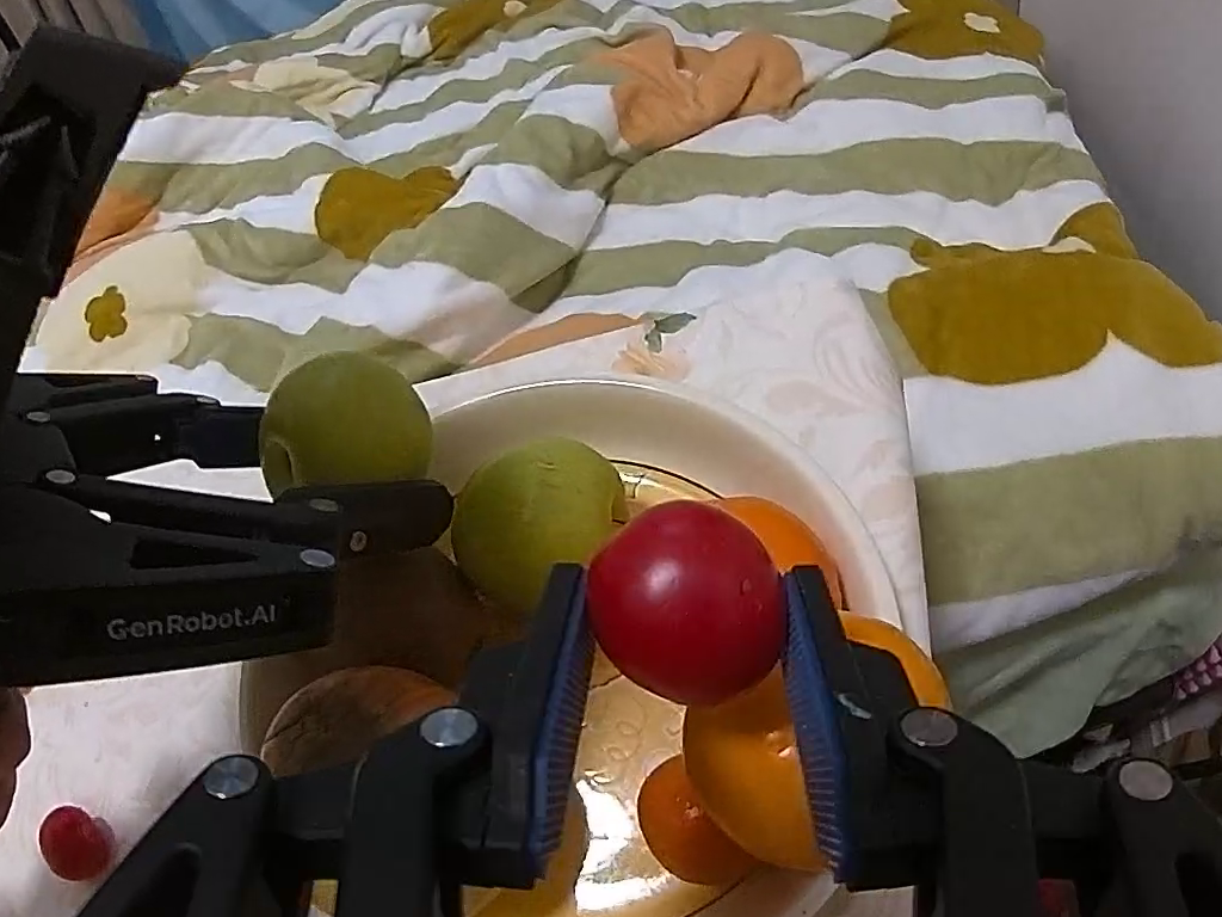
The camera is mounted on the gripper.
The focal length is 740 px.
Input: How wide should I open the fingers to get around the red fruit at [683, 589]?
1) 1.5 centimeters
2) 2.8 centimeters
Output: 2
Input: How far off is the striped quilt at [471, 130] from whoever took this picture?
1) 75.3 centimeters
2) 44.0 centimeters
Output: 1
